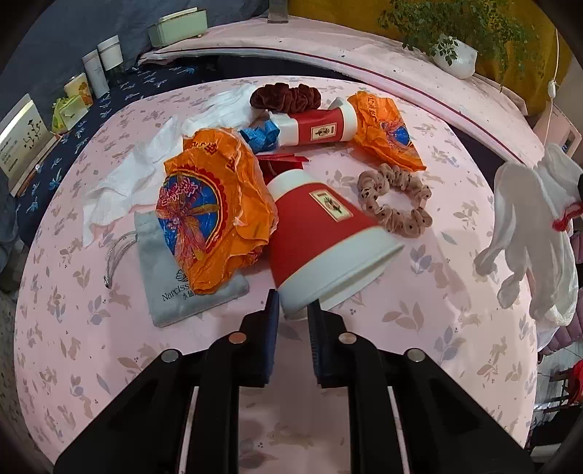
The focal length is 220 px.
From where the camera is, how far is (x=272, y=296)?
0.11 metres

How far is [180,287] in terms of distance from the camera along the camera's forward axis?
0.14 m

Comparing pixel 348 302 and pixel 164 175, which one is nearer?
pixel 348 302

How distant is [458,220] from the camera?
0.18 metres

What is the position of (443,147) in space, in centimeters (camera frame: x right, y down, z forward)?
(21.2, -12.5, 24.3)

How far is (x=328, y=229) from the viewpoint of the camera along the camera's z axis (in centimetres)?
11.9

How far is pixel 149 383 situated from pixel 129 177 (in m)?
0.22

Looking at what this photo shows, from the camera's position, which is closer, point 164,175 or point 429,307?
point 429,307

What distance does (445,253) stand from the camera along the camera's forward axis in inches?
6.45

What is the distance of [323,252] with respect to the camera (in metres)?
0.11

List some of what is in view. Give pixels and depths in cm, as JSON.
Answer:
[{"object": "dark red scrunchie", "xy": [284, 96], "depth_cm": 18.7}, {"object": "pink floral table", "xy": [456, 310], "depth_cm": 13.9}, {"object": "grey pouch", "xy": [182, 291], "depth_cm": 13.9}, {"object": "beige scrunchie", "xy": [396, 201], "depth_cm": 18.9}]

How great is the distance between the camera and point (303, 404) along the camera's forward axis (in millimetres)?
111

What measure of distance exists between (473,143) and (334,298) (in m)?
0.42

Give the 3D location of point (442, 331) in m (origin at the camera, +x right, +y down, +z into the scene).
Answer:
(0.115, 0.073, 0.132)

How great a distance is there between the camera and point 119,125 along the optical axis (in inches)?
10.92

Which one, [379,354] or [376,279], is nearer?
[379,354]

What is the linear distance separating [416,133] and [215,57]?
0.61 meters

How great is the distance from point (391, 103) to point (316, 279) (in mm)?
283
